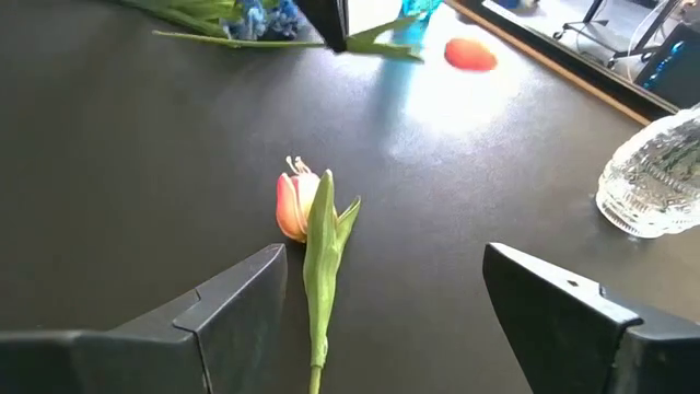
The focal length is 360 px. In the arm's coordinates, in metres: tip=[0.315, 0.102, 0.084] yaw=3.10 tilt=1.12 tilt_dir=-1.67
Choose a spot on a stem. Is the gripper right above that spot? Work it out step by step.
Stem: pixel (317, 370)
Going straight down, the gripper lands at: (354, 374)
Offset right in the image ≈ -0.019 m
Offset up in the image ≈ -0.001 m
Image right, in the arm's axes = (cos(yaw), sin(yaw)) = (cos(3.10), sin(3.10)) = (-0.999, 0.042)
Image up, in the arm's axes = (-sin(yaw), cos(yaw)) = (-0.042, -0.999)
Move = offset right * image right + offset up * image up = -0.019 * (-0.999, 0.042) + (-0.001) * (-0.042, -0.999) = (0.019, 0.000) m
Target = tip + move = (0.315, 0.102) + (0.019, 0.000) = (0.334, 0.102) m
Distance to move = sqrt(0.019^2 + 0.000^2) = 0.019 m
Lined up (within 0.02 m)? 0.019 < 0.02, so yes
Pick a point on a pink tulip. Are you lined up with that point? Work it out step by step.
Pink tulip: pixel (298, 186)
Going straight down, the gripper lands at: (354, 374)
Offset right in the image ≈ -0.040 m
Offset up in the image ≈ 0.100 m
Image right, in the arm's axes = (cos(yaw), sin(yaw)) = (cos(3.10), sin(3.10)) = (-0.999, 0.042)
Image up, in the arm's axes = (-sin(yaw), cos(yaw)) = (-0.042, -0.999)
Move = offset right * image right + offset up * image up = -0.040 * (-0.999, 0.042) + 0.100 * (-0.042, -0.999) = (0.036, -0.102) m
Target = tip + move = (0.315, 0.102) + (0.036, -0.102) = (0.351, 0.000) m
Distance to move = sqrt(0.036^2 + (-0.102)^2) = 0.108 m
Lined up (within 0.02 m)? 0.108 >= 0.02, so no
